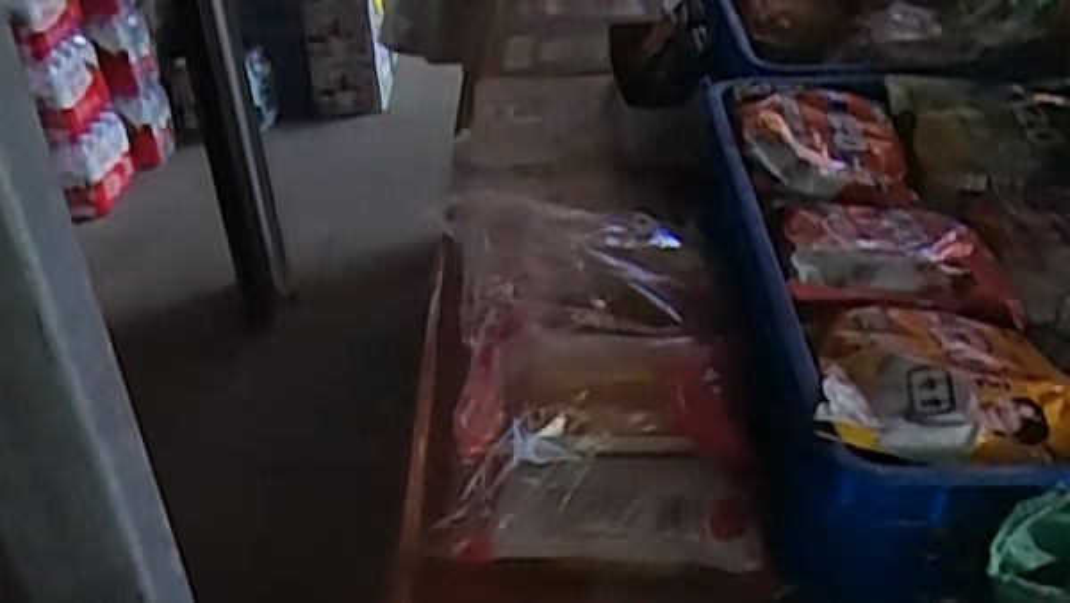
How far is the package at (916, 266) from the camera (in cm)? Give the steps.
Endpoints: (781, 246), (1005, 274)
Physical span ≈ 16.0 cm
Span in pixels = sqrt((1005 - 781)^2 + (274 - 246)^2) = 226 px
Focal length ≈ 1070 px
Depth = focal length * physical span / span in pixels = 1070 * 16.0 / 226 = 75.8 cm
